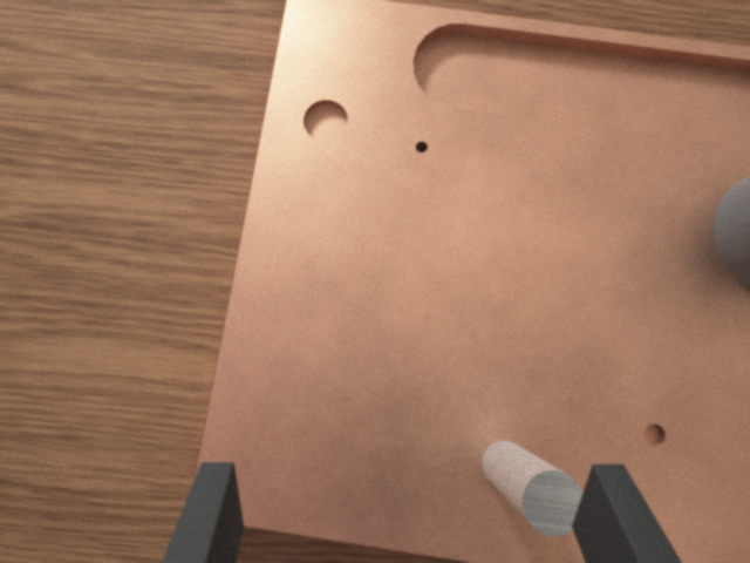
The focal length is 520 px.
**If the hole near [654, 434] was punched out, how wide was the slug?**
0.007 meters

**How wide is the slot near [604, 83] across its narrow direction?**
0.032 meters

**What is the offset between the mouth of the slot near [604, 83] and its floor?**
0.006 meters

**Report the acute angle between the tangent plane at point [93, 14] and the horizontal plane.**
0°

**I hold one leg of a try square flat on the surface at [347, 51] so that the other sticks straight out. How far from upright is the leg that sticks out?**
0°

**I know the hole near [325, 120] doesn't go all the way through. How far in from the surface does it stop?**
0.003 meters

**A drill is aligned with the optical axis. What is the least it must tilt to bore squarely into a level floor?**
9°

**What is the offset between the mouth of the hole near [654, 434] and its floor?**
0.004 meters

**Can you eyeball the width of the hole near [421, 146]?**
0.004 meters

